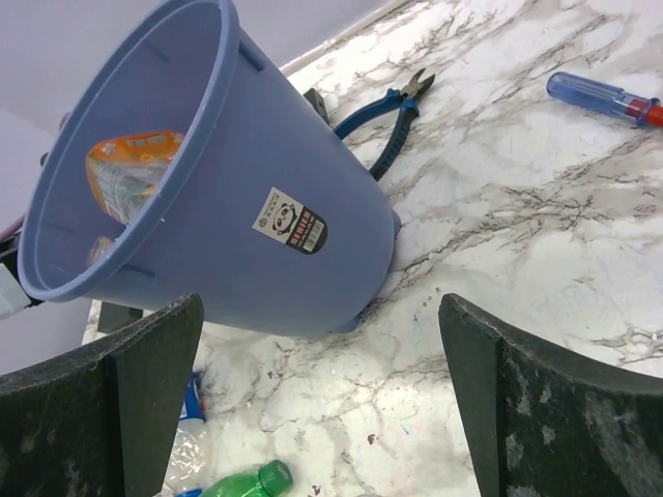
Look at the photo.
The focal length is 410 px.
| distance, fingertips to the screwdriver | 348 mm |
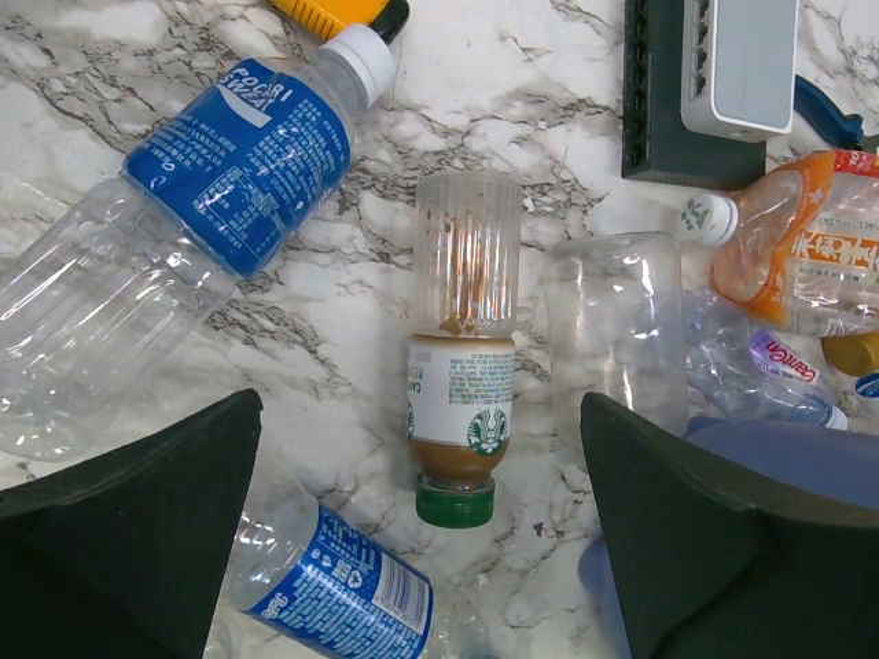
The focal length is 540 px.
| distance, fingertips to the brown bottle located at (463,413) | 103 mm |
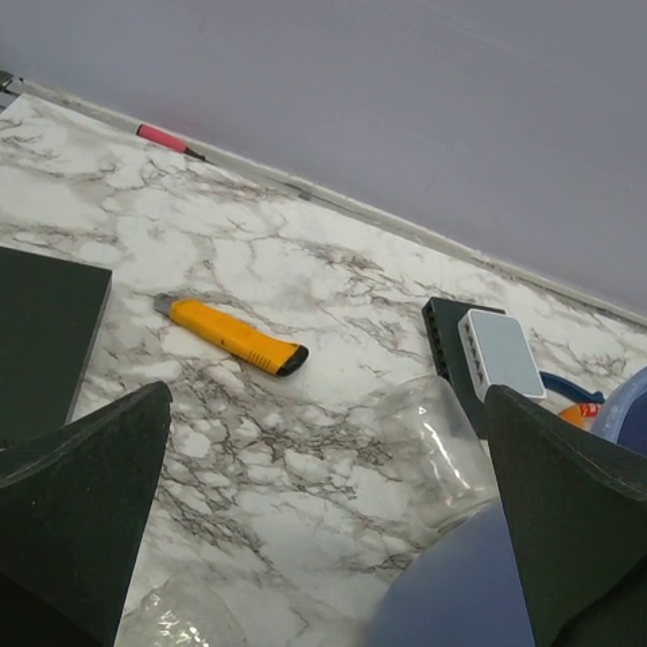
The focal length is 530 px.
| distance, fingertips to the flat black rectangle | 333 mm |
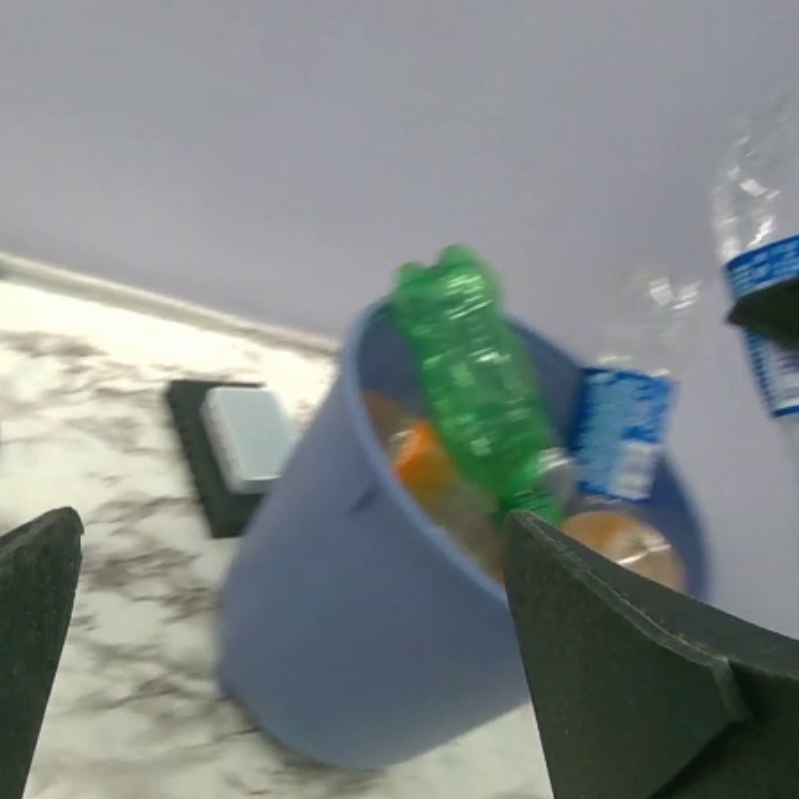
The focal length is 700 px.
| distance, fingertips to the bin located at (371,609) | 206 mm |
